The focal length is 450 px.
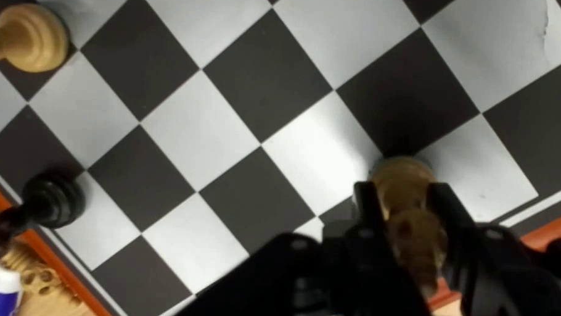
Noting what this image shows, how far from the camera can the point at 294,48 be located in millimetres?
180

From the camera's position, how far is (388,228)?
0.138m

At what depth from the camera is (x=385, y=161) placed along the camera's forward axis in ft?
0.585

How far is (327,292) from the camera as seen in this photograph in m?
0.117

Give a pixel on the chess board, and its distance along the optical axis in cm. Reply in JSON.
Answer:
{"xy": [266, 78], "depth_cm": 18.7}

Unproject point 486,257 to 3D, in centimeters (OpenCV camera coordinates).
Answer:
(5.2, 2.5, 11.0)

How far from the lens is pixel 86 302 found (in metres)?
0.263

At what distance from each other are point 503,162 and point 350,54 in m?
0.074

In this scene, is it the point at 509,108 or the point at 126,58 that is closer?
the point at 509,108

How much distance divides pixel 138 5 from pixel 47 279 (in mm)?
168

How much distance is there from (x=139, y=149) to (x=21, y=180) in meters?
0.072

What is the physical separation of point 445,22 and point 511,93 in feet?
0.118

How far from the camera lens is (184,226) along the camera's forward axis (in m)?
0.226

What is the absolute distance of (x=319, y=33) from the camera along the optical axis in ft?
0.574

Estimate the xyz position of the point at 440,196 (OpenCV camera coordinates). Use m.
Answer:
(0.055, 0.013, 0.150)

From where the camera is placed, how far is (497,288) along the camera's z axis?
9.6 cm

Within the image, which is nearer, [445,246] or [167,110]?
[445,246]

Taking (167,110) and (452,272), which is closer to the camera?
(452,272)
